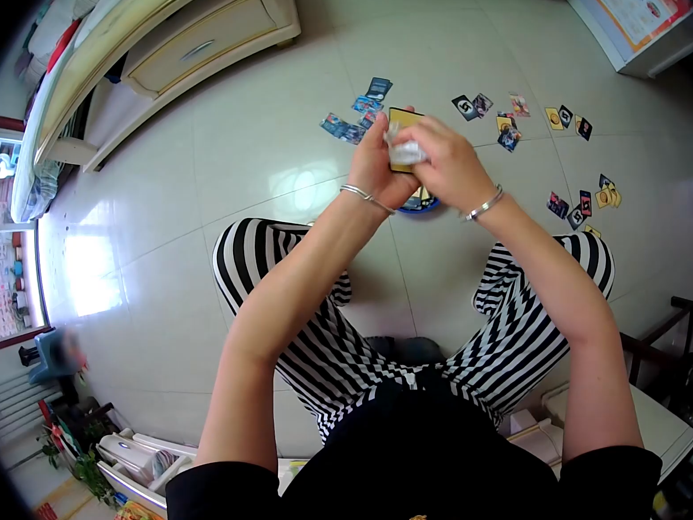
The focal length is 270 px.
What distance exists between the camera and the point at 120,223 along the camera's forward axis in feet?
2.947

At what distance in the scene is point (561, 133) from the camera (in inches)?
24.04

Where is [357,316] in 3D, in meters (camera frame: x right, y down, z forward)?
(0.031, 0.157, 0.748)

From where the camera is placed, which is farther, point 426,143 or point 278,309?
point 278,309

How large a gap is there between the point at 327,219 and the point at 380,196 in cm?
6.0

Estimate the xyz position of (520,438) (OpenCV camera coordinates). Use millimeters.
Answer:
(455, 481, 499)

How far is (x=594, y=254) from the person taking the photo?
0.246 metres

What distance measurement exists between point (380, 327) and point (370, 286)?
4.81 inches

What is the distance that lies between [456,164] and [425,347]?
0.526 metres

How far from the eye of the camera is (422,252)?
2.358 feet

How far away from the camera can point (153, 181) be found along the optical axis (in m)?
0.836

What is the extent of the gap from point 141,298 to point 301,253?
1049mm

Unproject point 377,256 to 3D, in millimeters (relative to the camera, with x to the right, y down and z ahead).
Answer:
(84, -9, 734)

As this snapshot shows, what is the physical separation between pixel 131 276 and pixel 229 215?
1.922ft

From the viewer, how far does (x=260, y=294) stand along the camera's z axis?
0.286 meters

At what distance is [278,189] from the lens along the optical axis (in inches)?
30.78

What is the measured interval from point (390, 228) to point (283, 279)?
19.08 inches

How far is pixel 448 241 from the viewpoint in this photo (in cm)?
70.1

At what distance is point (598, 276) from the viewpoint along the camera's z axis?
23.7 cm
